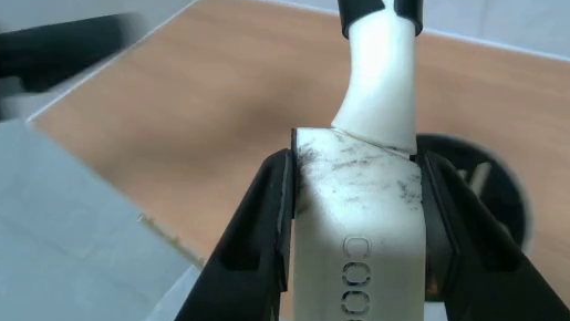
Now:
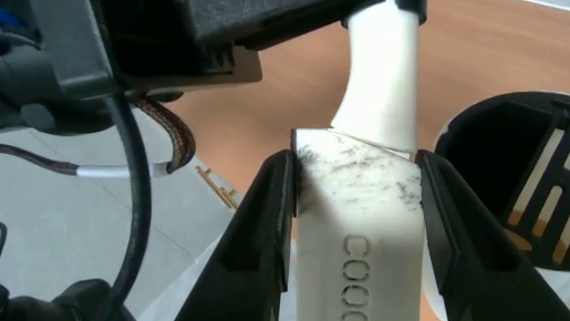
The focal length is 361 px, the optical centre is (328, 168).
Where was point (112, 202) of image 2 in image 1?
[57, 256]
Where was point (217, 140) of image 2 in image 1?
[157, 187]
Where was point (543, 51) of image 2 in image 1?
[459, 80]
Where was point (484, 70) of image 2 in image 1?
hidden
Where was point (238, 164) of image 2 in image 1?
[178, 211]
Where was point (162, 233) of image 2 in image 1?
[116, 282]
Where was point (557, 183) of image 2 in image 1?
hidden
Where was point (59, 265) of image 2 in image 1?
out of view
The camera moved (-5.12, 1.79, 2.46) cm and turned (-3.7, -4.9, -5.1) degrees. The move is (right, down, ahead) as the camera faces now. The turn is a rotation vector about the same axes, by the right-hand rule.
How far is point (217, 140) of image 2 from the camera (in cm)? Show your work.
In image 1: (157, 187)
Lens distortion: small
Without the rotation = (157, 187) rotated by (3.7, 4.9, 5.1) degrees = (193, 150)
Disparity in x = 193 - 217 = -24 px
Pixels from centre = 193 - 328 = -135 px
Depth = (focal length × move right - pixels from centre × move ahead) / disparity = (361 × (-5.12) - (-135) × 2.46) / (-24) = (-1848.32 - (-332.1)) / (-24) = -1516.22 / (-24) = 63.2 cm
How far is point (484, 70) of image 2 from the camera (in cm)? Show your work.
In image 1: hidden, so can't triangulate
Estimated depth ≈ 59.5 cm
